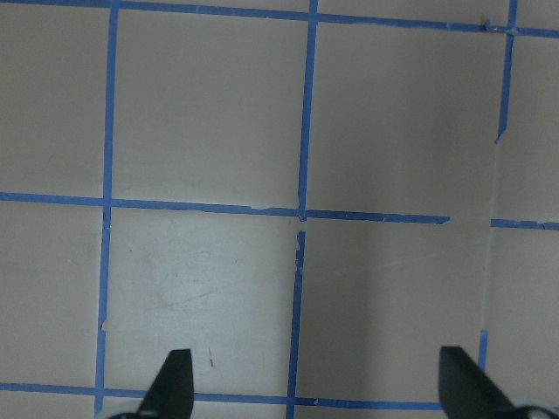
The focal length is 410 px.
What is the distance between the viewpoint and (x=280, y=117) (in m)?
0.486

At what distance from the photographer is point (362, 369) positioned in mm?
515

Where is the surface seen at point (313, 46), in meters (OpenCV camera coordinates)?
(0.031, -0.192, 0.480)

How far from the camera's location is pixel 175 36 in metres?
0.475

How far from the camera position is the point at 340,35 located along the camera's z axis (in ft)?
1.571

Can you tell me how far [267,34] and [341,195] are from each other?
0.208 metres

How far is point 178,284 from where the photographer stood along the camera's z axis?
0.502 meters

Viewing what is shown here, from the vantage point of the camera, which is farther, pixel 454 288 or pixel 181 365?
pixel 454 288

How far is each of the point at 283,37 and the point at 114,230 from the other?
30.5 centimetres

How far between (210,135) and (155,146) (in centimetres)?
6.6

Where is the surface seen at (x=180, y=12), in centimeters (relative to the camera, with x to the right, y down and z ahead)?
(-12.3, -22.9, 47.3)

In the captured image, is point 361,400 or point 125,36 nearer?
point 125,36

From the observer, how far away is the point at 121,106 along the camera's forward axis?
0.481m

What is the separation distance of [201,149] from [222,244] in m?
0.118

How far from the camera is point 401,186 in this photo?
0.496 meters

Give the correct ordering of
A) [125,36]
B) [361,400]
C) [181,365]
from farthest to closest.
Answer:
[361,400] → [125,36] → [181,365]

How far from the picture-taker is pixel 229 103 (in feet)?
1.587

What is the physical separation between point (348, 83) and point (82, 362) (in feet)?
1.550

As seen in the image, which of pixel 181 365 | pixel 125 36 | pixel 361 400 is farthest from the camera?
pixel 361 400

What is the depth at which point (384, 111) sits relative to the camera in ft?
1.600

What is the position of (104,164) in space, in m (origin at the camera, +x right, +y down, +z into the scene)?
(-0.218, -0.054, 0.487)

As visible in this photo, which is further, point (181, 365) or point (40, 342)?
point (40, 342)

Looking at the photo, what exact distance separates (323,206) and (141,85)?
25.9 centimetres
